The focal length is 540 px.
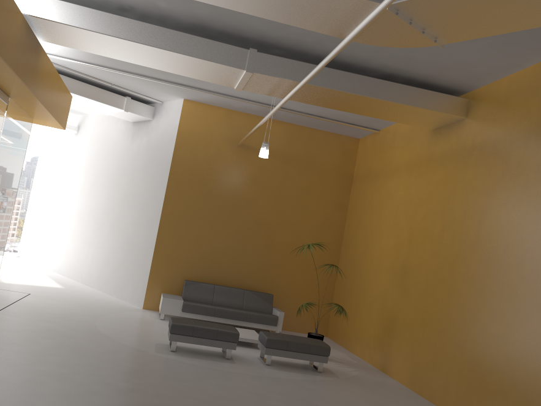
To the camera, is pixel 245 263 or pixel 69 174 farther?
pixel 69 174

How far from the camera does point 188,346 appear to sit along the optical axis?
8.27m

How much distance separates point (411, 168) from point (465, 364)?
3.69 meters

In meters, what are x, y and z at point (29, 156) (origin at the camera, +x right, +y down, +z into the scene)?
(-7.71, -1.49, 17.23)

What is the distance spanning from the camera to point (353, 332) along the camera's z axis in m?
10.6

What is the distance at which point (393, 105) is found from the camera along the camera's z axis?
7.98 meters

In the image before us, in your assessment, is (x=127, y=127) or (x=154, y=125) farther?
(x=127, y=127)

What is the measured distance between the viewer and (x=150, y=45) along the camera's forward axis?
23.4ft

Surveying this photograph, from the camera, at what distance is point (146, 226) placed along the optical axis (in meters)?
11.7

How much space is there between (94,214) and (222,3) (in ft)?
30.5

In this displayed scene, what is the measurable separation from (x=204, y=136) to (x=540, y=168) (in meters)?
7.06

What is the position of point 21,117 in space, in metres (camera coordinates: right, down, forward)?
(-4.29, -1.47, 9.26)

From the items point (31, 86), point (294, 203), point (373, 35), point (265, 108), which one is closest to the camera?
point (373, 35)

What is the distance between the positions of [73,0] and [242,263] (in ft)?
20.7

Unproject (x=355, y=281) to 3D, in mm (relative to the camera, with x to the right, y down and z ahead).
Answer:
(1716, 1593, 10995)

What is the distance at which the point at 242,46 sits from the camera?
25.8 feet

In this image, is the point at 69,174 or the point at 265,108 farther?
the point at 69,174

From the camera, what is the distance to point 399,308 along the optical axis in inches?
352

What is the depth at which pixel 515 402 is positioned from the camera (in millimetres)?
5960

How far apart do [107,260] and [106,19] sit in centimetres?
702

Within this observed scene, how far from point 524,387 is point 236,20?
5.48m

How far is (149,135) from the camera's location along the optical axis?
12378 mm

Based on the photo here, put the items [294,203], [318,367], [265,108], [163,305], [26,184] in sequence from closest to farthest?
1. [318,367]
2. [163,305]
3. [265,108]
4. [294,203]
5. [26,184]
